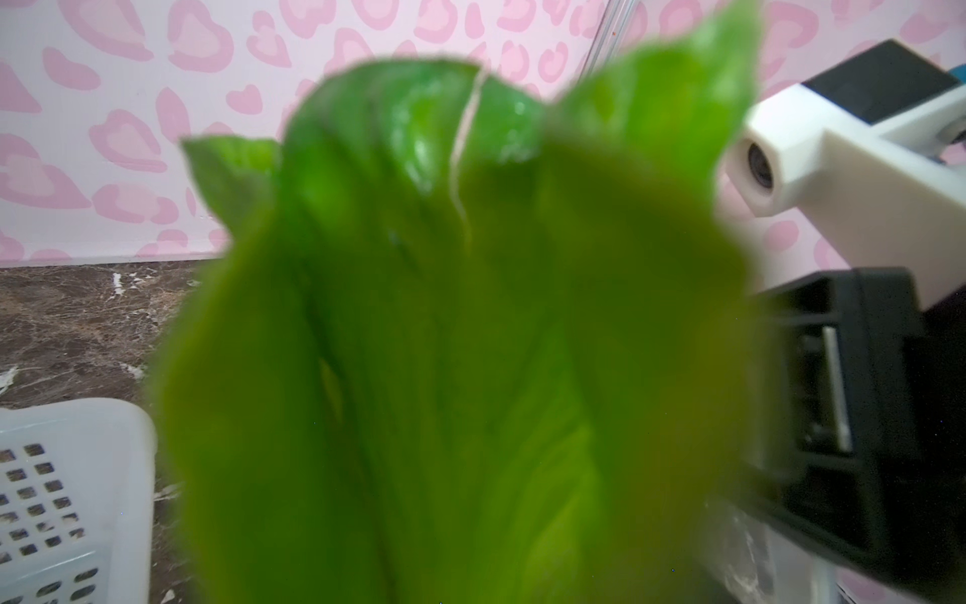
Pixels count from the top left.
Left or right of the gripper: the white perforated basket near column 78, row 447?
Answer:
Left
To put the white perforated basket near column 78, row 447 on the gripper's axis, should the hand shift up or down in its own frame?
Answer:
Down
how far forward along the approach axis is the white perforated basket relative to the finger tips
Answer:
Approx. 8.1 centimeters
